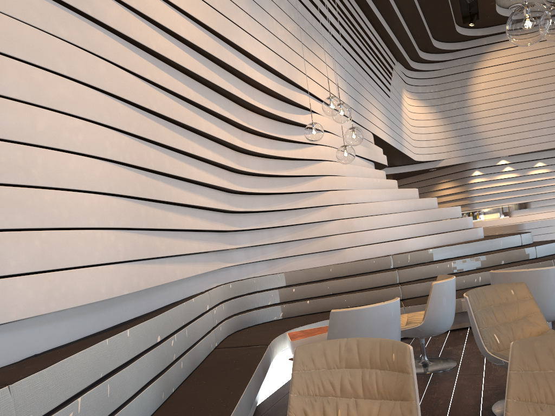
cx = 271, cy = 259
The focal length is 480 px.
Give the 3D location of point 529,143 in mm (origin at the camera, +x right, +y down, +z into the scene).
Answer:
(6616, -2995, 12287)

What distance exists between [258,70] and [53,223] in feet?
9.27

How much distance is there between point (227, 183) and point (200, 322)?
128cm

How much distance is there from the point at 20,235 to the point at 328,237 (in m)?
4.21

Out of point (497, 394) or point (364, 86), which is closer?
point (497, 394)

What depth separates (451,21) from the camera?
11009mm

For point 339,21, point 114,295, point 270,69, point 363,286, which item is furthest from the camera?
point 339,21

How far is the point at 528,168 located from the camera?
511 inches

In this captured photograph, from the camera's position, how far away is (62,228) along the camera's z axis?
87.4 inches

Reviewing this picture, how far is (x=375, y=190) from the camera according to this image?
6447 millimetres

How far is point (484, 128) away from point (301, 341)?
10613mm

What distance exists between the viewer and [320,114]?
5707mm

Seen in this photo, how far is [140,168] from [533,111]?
12391 millimetres

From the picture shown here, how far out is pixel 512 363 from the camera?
1766mm

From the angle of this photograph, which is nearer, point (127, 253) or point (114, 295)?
point (114, 295)

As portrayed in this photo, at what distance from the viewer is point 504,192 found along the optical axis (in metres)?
13.2

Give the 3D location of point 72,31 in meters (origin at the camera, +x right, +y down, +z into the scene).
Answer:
(-0.97, -1.11, 2.33)

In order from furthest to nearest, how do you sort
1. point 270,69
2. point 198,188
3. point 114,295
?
1. point 270,69
2. point 198,188
3. point 114,295

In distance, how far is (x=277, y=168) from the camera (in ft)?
16.9

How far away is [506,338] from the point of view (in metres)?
3.11

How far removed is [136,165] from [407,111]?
1059 cm

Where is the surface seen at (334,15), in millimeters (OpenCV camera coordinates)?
(878, -3444, 6750)
